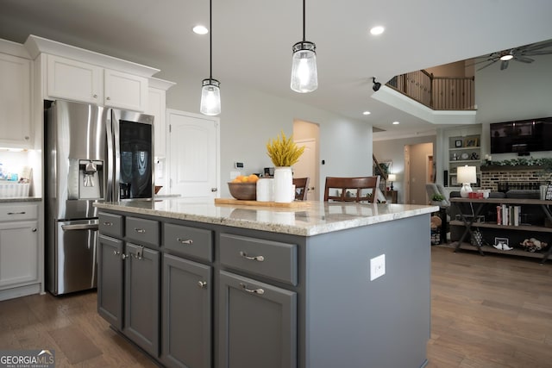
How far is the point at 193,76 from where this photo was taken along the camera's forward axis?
15.3ft

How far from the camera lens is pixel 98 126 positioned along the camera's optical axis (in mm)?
3164

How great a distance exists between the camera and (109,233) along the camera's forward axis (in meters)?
2.19

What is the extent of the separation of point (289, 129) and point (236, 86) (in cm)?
134

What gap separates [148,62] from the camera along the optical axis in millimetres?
4219

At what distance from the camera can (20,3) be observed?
9.51 ft

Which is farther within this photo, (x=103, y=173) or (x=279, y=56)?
(x=279, y=56)

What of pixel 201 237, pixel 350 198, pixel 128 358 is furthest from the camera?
pixel 350 198

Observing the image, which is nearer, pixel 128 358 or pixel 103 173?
pixel 128 358

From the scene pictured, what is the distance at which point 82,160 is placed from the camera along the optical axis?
3070mm

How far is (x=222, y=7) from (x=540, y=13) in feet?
9.98

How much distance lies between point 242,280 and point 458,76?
12.6 metres

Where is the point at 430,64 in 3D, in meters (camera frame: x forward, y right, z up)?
(4.45, 2.14, 1.66)

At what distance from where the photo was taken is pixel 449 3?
2922mm

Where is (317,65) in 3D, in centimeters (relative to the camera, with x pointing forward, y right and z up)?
(432, 56, 160)

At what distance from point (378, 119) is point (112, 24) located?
6.28 m

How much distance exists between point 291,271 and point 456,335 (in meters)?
1.82

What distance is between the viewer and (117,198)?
3.26 m

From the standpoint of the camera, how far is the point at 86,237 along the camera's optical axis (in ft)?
10.1

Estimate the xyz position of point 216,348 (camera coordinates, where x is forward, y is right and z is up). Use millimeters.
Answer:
(1393, -256, -713)

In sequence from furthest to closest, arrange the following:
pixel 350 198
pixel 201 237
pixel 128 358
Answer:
pixel 350 198
pixel 128 358
pixel 201 237

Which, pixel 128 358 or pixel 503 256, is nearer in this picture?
pixel 128 358

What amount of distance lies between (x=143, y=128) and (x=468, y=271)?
13.5 feet
